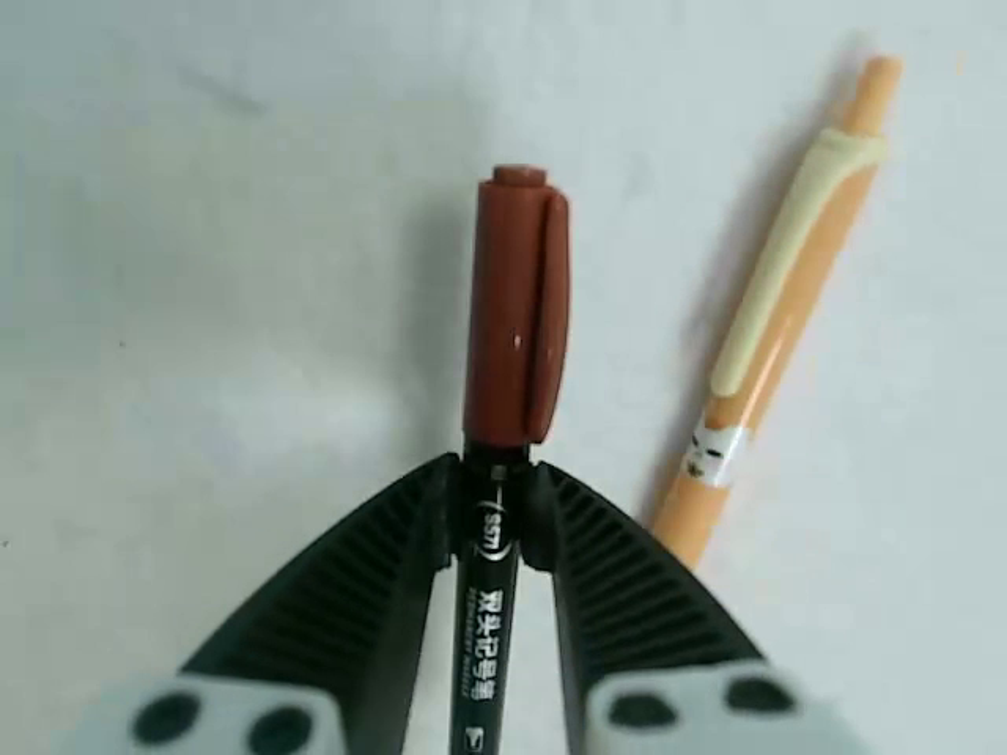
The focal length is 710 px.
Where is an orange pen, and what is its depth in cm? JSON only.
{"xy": [779, 301], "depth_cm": 14.5}
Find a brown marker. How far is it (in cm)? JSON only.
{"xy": [512, 313], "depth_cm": 11.7}
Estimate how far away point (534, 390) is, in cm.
12.1
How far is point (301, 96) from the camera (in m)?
0.128
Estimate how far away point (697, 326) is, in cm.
15.0
